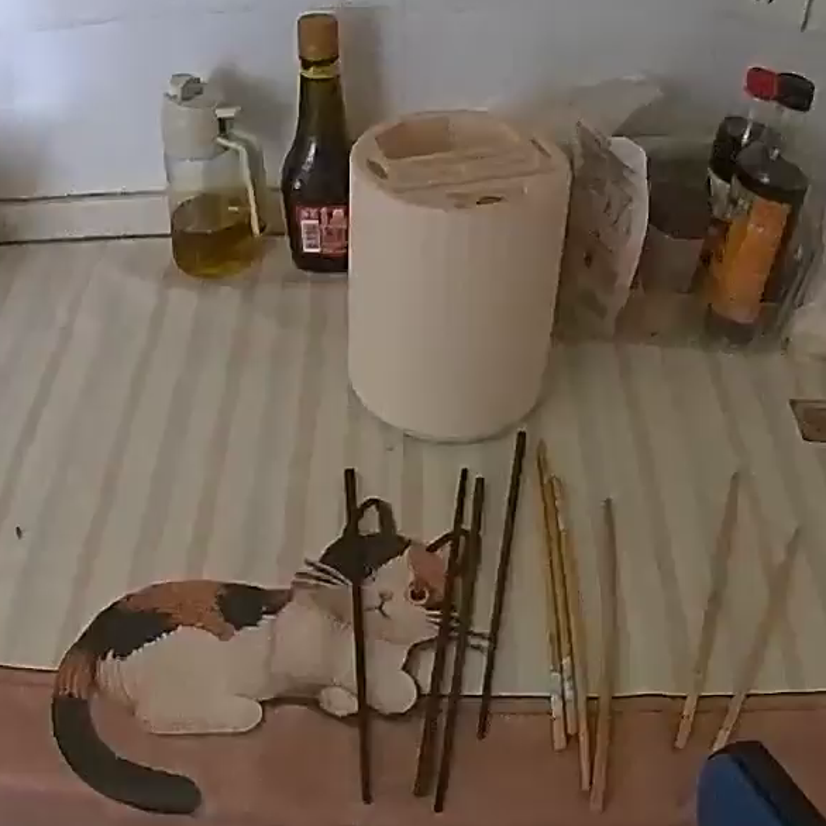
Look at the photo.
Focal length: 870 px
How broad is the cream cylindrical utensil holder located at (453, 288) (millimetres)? About 139 millimetres
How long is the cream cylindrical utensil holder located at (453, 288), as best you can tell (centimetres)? About 23.7 centimetres
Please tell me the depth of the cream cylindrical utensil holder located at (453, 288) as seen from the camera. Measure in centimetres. About 51.8 centimetres
